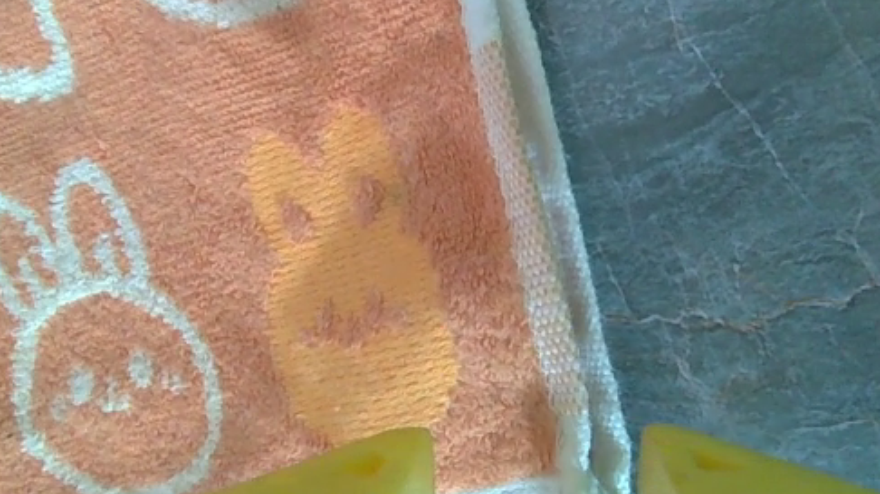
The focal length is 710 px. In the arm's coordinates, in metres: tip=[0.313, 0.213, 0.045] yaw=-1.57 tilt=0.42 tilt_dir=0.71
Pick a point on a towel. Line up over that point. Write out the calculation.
Towel: pixel (263, 225)
Spot straight below the gripper: (575, 391)
Error right in the image ≈ -0.058 m
Error up in the image ≈ 0.025 m
Image right, in the arm's axes = (cos(yaw), sin(yaw)) = (cos(-1.57), sin(-1.57)) = (0.001, -1.000)
Image up, in the arm's axes = (-sin(yaw), cos(yaw)) = (1.000, 0.001)
Move = error right × image right + error up × image up = -0.058 × (0.001, -1.000) + 0.025 × (1.000, 0.001) = (0.025, 0.058) m
Target = tip + move = (0.313, 0.213) + (0.025, 0.058) = (0.338, 0.271) m
Distance to move = √(0.025² + 0.058²) = 0.063 m
Already lined up (within 0.02 m)? 0.063 ≥ 0.02, so no
